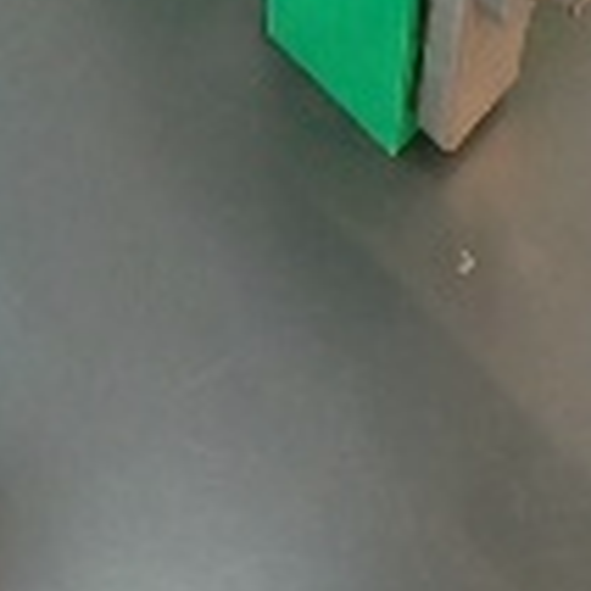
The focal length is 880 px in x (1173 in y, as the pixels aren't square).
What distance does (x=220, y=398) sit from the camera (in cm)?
12.5

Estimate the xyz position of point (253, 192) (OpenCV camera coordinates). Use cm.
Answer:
(-0.7, -1.3, 14.0)

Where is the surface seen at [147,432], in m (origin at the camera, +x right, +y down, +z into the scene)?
(-0.020, 0.014, 0.124)

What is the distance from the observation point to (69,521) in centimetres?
11.9

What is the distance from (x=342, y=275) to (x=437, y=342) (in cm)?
1.6

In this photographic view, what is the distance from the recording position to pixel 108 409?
0.125 meters

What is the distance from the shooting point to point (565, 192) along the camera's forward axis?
5.44 inches

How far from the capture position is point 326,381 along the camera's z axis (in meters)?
0.126

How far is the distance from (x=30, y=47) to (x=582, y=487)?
0.352 feet

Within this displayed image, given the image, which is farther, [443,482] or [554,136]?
[554,136]

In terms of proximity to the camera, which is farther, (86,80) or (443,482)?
(86,80)

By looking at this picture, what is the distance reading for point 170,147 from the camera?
0.474 feet

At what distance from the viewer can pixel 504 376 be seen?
0.125 metres

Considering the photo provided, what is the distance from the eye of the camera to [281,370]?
127 mm

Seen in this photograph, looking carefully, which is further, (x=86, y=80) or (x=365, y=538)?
(x=86, y=80)

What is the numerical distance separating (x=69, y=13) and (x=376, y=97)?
2.33 inches

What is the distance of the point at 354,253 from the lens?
0.135m

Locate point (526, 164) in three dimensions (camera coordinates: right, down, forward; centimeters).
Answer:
(3.8, -1.6, 14.1)

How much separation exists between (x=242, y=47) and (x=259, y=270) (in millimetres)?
36

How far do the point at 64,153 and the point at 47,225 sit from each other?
1.1 centimetres

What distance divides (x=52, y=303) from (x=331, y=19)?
0.189ft
